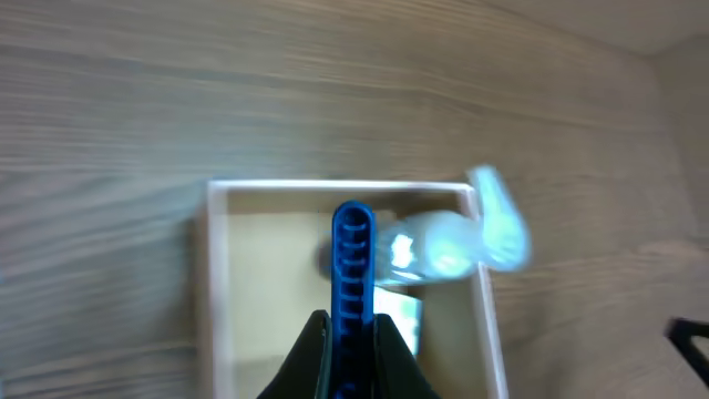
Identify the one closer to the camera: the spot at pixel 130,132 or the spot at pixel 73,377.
The spot at pixel 73,377 is nearer the lens.
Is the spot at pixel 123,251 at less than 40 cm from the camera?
Yes
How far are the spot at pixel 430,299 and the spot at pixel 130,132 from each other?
That's roughly 27.2 cm.
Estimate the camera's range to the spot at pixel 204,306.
I'd estimate 26.3 cm.
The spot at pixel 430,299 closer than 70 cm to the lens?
Yes
